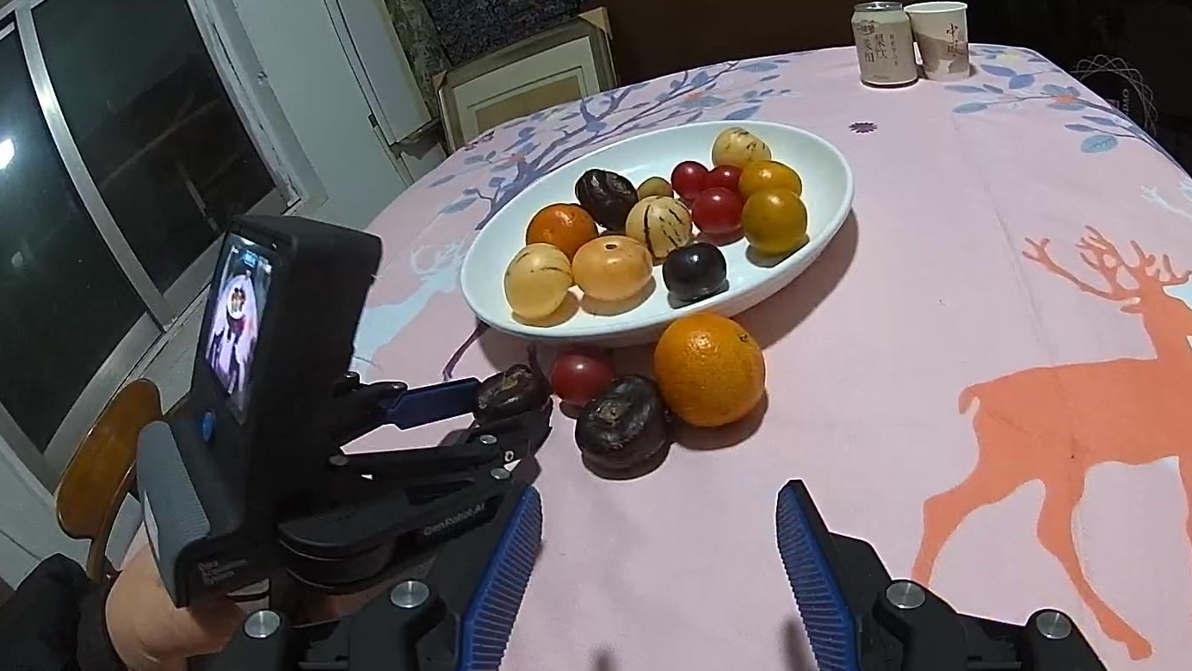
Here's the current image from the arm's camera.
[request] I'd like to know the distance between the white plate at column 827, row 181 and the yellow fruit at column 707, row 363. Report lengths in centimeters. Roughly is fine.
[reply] 18
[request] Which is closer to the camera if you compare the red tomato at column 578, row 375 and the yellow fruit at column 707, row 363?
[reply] yellow fruit
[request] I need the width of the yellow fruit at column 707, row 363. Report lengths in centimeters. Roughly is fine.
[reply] 4
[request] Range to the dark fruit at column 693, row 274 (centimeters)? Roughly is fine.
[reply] 27
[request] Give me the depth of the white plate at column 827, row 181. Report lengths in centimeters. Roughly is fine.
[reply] 31
